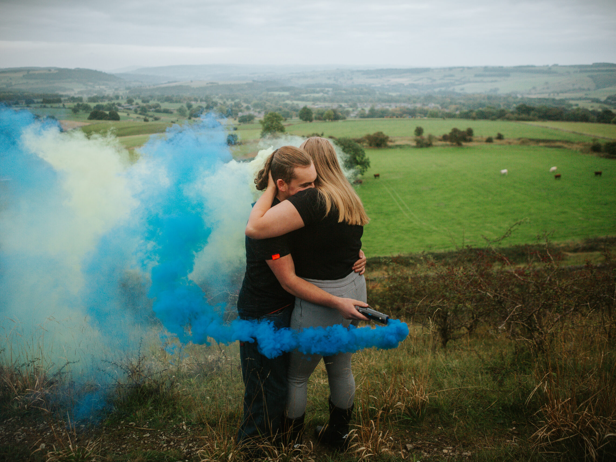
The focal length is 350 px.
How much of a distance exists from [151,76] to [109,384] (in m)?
24.8

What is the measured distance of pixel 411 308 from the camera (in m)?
8.59

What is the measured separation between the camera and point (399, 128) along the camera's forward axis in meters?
64.7

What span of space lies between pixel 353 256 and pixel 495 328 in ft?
15.0

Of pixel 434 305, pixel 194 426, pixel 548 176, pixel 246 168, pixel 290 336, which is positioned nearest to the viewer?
pixel 290 336

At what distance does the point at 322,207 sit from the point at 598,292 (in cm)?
580

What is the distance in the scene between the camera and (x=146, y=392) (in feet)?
9.35

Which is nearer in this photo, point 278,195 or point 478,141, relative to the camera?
point 278,195

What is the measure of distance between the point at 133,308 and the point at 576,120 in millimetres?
58166

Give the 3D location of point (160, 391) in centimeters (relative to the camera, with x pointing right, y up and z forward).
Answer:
(-123, -134, 288)

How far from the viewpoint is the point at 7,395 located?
2.72 meters

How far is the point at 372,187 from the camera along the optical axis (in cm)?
4081

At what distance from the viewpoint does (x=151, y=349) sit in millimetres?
3789

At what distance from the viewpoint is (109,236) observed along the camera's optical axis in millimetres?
3759

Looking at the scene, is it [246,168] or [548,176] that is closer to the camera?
[246,168]

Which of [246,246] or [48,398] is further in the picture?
[48,398]

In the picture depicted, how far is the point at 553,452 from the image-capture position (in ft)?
7.28

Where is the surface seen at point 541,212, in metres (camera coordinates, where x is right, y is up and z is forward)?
(22.51, 1.81, 34.48)

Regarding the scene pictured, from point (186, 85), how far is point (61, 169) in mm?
25383

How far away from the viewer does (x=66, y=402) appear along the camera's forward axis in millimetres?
2713

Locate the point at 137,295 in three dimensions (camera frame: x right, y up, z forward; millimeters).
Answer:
(-1902, -721, 3806)

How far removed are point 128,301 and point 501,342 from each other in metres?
4.81

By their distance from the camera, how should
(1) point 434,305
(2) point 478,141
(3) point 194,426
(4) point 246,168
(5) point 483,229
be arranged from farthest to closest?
(2) point 478,141 → (5) point 483,229 → (1) point 434,305 → (4) point 246,168 → (3) point 194,426
